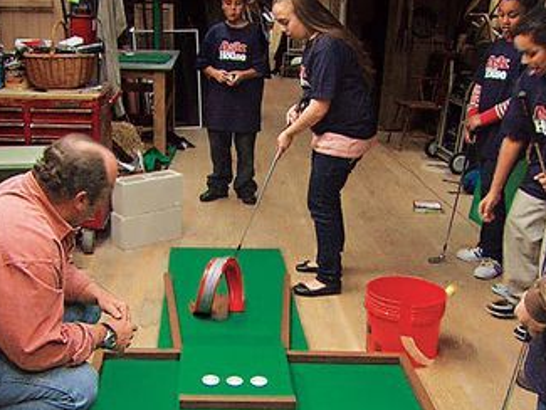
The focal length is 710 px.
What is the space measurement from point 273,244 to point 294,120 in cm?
106

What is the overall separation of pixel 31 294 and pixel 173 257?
6.33 feet

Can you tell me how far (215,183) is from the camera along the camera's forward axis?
17.1ft

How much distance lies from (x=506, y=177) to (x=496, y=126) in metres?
0.52

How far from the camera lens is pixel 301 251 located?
14.3 ft

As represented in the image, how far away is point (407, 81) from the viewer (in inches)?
313

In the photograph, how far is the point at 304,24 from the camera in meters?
3.43

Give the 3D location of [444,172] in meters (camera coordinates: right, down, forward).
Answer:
(1.50, -0.29, 6.42)

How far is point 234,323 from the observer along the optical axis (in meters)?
3.17

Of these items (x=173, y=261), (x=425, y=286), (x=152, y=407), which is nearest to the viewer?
(x=152, y=407)

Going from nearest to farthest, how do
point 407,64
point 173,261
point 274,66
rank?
point 173,261 < point 407,64 < point 274,66

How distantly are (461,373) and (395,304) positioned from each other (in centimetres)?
44

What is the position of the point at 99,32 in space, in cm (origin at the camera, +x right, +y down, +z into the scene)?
(-119, -118, 488)

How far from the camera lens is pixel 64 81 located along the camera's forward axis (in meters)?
4.16

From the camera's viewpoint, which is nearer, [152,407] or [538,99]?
[152,407]

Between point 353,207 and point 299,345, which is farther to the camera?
point 353,207

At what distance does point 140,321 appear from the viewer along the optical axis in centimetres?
332

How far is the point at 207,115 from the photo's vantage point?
16.7 feet

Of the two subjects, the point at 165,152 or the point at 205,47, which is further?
the point at 165,152

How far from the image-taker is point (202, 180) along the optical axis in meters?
5.79

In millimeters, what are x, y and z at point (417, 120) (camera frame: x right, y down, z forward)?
(1617, -952, 8192)

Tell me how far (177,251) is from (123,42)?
3938 mm

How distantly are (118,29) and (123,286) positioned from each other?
2378 mm
